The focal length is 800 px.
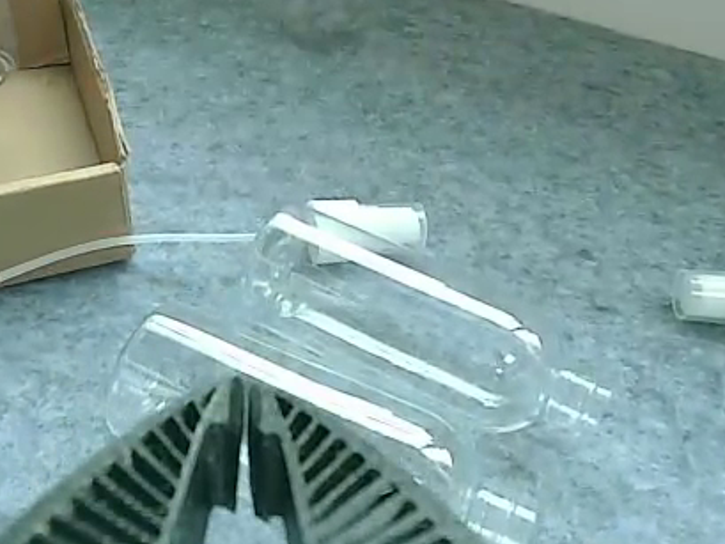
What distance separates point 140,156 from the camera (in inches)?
12.68

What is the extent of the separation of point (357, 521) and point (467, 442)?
0.475ft

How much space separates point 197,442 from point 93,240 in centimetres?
16.6

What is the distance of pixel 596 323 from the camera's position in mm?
277

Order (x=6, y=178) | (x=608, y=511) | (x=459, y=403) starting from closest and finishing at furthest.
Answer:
(x=608, y=511)
(x=459, y=403)
(x=6, y=178)

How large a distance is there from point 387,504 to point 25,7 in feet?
1.045

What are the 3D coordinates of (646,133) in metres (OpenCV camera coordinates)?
(0.125, -0.061, 0.363)

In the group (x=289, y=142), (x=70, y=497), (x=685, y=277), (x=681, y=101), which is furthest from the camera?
(x=681, y=101)

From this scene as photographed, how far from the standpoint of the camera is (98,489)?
0.099 m

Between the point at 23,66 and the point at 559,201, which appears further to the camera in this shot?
the point at 23,66

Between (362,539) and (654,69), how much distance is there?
1.199 feet

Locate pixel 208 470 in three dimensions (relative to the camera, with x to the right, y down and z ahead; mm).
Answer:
(-22, 28, 114)

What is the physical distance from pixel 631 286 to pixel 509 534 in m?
0.113

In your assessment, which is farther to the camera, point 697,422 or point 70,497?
point 697,422

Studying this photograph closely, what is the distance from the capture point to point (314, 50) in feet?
1.297

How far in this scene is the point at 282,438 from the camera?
0.374 ft

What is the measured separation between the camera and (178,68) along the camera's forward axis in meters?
0.373

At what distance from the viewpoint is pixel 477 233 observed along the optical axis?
305 mm

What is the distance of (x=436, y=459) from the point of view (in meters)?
0.232

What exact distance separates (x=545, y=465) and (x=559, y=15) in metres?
0.288

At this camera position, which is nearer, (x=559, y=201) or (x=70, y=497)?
(x=70, y=497)

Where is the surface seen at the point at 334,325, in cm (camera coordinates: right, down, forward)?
(-0.9, 1.8, 26.5)

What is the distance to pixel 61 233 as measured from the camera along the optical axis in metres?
0.253
